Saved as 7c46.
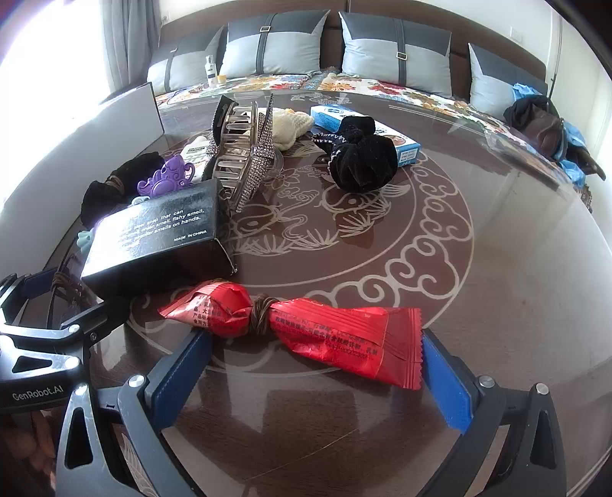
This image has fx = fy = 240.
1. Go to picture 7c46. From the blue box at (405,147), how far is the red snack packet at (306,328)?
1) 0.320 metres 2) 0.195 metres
2) 0.195 metres
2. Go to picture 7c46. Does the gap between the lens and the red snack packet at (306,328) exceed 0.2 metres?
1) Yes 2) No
2) No
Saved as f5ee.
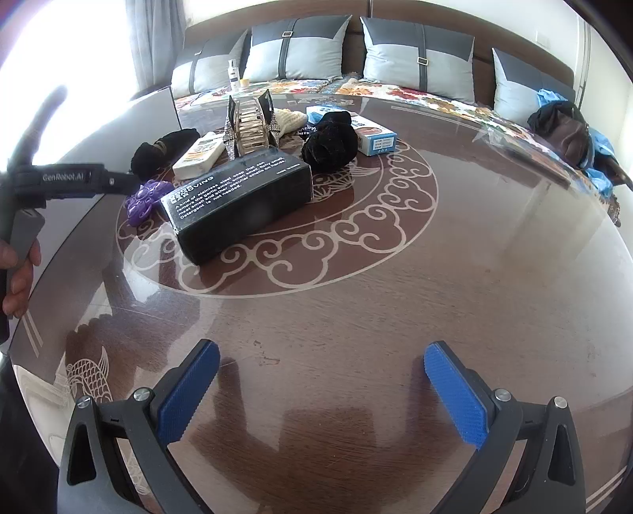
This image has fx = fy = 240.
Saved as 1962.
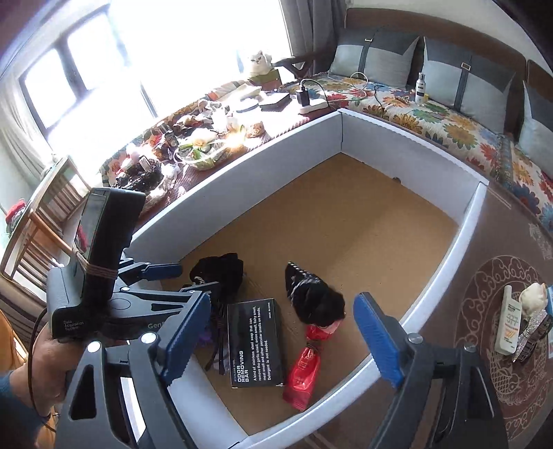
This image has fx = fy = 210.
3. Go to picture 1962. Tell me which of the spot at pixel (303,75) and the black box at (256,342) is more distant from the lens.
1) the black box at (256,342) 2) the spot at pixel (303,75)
2) the spot at pixel (303,75)
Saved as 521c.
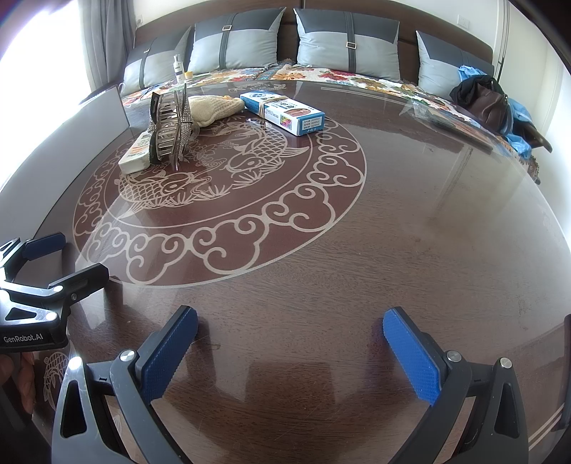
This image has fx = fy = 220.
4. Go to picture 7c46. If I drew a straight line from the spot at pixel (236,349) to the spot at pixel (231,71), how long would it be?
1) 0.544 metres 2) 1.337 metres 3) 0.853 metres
2) 1.337 metres
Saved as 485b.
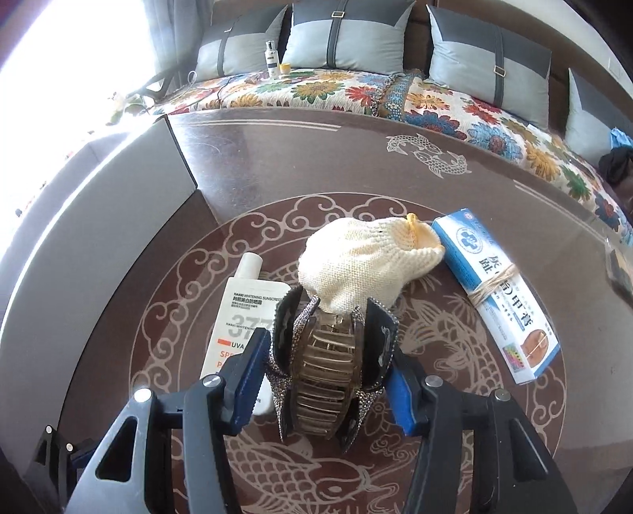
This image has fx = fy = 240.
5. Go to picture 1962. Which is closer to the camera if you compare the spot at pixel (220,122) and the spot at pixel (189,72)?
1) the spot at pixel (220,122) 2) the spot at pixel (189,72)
1) the spot at pixel (220,122)
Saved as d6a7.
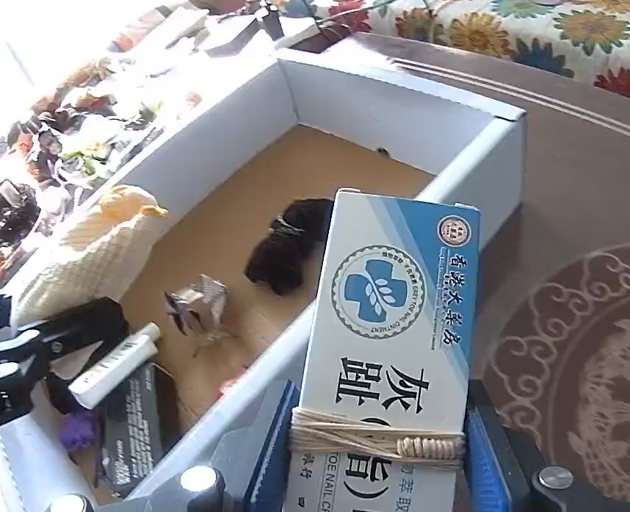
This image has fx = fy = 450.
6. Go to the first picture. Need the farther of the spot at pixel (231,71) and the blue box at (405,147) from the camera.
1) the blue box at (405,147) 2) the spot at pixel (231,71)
2) the spot at pixel (231,71)
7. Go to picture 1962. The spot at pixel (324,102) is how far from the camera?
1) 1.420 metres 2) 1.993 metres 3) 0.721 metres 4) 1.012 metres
3) 0.721 metres
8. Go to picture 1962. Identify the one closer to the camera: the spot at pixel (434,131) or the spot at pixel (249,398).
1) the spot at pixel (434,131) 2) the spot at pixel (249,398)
2) the spot at pixel (249,398)
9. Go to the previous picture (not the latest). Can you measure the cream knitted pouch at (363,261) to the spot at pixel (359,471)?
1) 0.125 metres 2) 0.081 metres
1) 0.125 metres
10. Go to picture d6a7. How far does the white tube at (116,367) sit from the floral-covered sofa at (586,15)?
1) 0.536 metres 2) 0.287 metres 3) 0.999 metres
3) 0.999 metres
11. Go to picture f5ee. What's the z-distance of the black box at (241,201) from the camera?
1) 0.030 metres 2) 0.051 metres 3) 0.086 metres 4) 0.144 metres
4) 0.144 metres
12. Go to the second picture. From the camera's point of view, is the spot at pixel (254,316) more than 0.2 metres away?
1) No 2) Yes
1) No
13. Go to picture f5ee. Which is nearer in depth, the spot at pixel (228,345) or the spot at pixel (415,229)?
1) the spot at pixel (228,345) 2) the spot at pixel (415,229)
1) the spot at pixel (228,345)
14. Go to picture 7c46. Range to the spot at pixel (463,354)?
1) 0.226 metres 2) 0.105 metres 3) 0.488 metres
2) 0.105 metres
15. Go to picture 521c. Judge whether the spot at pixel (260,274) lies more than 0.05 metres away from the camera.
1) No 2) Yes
2) Yes
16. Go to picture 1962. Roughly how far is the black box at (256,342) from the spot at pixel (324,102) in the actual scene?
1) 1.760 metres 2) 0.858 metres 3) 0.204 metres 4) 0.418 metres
2) 0.858 metres
